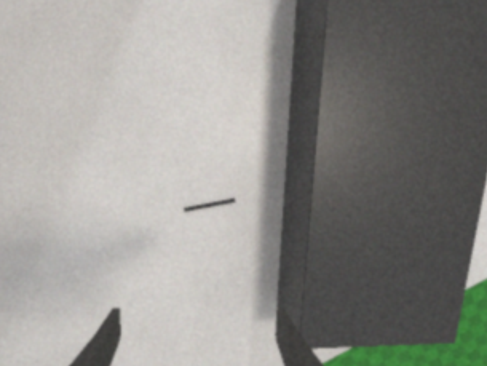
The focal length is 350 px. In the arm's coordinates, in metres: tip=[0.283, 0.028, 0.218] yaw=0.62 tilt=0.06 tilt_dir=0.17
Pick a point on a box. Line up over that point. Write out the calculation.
Box: at (393, 120)
Spot straight below the gripper: (190, 219)
Offset right in the picture ≈ 0.103 m
Offset up in the picture ≈ 0.067 m
Picture right, in the arm's axes = (cos(yaw), sin(yaw)) = (cos(0.62), sin(0.62)) = (0.814, 0.581)
Picture up, in the arm's axes = (-sin(yaw), cos(yaw)) = (-0.581, 0.814)
Move = offset right × picture right + offset up × picture up = 0.103 × (0.814, 0.581) + 0.067 × (-0.581, 0.814) = (0.045, 0.114) m
New position = tip + move = (0.283, 0.028) + (0.045, 0.114) = (0.328, 0.142) m
Distance to move = √(0.045² + 0.114²) = 0.123 m
Lined up before the move (within 0.02 m)? 0.123 ≥ 0.02, so no
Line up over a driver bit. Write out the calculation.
Driver bit: at (209, 205)
Spot straight below the gripper: (190, 219)
Offset right in the picture ≈ 0.013 m
Offset up in the picture ≈ 0.009 m
Picture right, in the arm's axes = (cos(yaw), sin(yaw)) = (cos(0.62), sin(0.62)) = (0.814, 0.581)
Picture up, in the arm's axes = (-sin(yaw), cos(yaw)) = (-0.581, 0.814)
Move = offset right × picture right + offset up × picture up = 0.013 × (0.814, 0.581) + 0.009 × (-0.581, 0.814) = (0.005, 0.015) m
New position = tip + move = (0.283, 0.028) + (0.005, 0.015) = (0.288, 0.043) m
Distance to move = √(0.005² + 0.015²) = 0.016 m
Lined up before the move (within 0.02 m)? 0.016 < 0.02, so yes
